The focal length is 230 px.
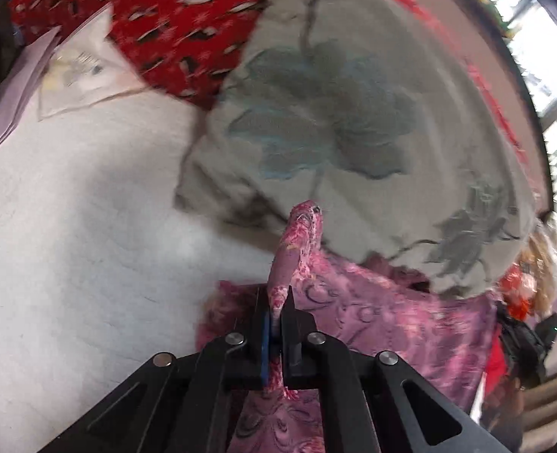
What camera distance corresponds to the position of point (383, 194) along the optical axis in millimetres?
191

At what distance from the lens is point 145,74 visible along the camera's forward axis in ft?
0.72

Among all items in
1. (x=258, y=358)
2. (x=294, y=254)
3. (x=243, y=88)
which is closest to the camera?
(x=258, y=358)

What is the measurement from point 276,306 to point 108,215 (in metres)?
0.15

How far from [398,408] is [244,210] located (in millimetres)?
161

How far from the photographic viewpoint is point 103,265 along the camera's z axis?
0.427ft

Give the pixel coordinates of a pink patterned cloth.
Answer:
(399, 325)

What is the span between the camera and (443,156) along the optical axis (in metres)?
0.18

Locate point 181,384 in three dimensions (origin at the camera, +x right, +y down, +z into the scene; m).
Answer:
(-0.032, 0.052, 0.060)

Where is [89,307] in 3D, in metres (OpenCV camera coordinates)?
(-0.127, 0.053, 0.111)

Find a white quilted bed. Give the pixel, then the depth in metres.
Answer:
(77,249), 0.124 metres

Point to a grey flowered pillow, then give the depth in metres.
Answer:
(342, 134), 0.166 metres

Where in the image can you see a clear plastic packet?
(77,71)

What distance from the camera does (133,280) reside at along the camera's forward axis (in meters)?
0.14

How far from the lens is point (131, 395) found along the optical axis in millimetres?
46

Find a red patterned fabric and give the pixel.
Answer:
(179, 29)

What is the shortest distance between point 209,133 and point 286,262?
11.4 cm

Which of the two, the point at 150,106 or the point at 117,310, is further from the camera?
the point at 150,106

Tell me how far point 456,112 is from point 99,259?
13.02 inches

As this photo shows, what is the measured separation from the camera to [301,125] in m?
0.16

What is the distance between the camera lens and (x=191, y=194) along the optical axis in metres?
0.17

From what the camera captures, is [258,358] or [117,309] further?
[117,309]
